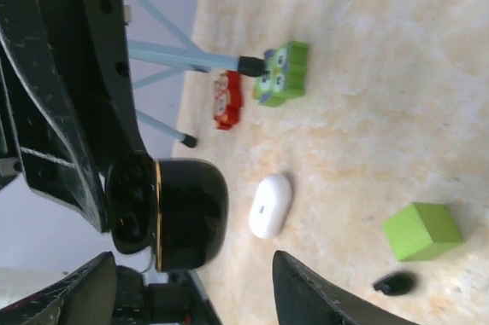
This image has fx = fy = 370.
How far should the jaws open to grab the small green cube seen at (421,230) in centimeters?
Answer:
The small green cube seen at (421,230): about 3.5 cm.
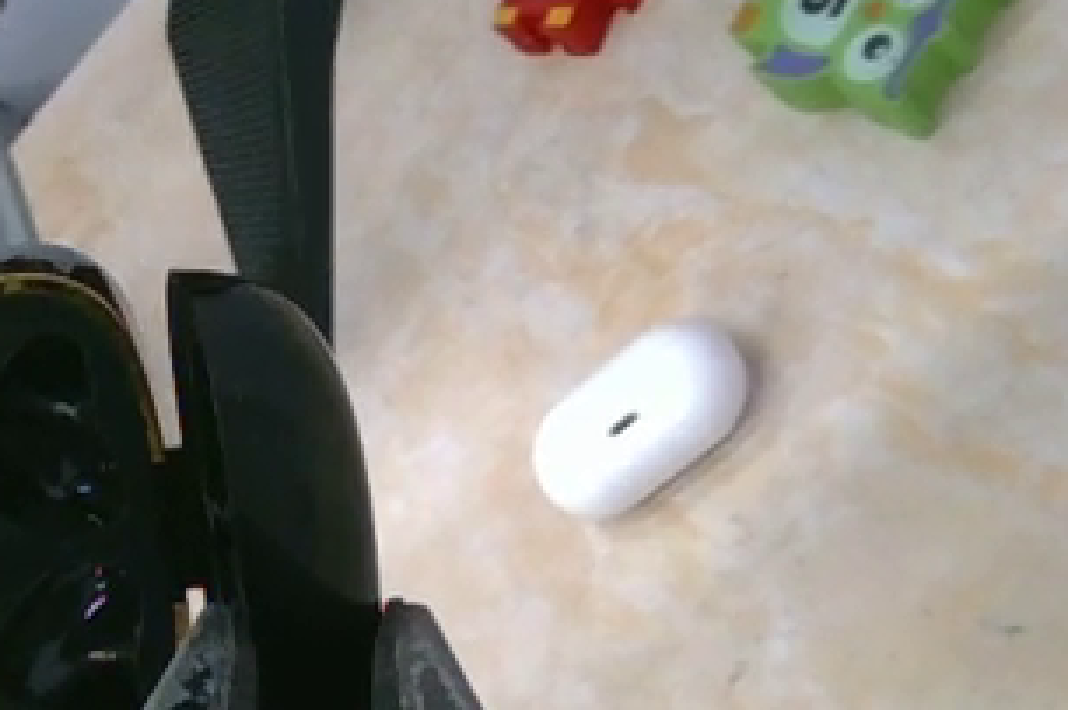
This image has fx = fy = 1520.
How far should the jaws open to grab the charging case in centimeters?
Answer:
The charging case: about 3.6 cm.
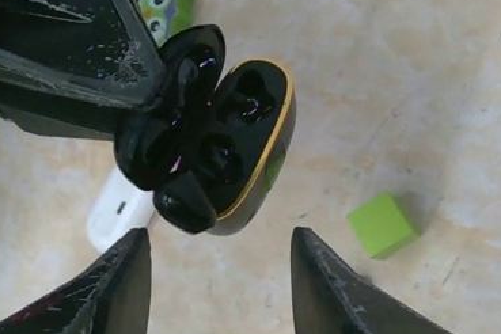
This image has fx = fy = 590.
How far should the jaws open to grab the green cube in centimeters?
Answer:
The green cube: about 2.5 cm.
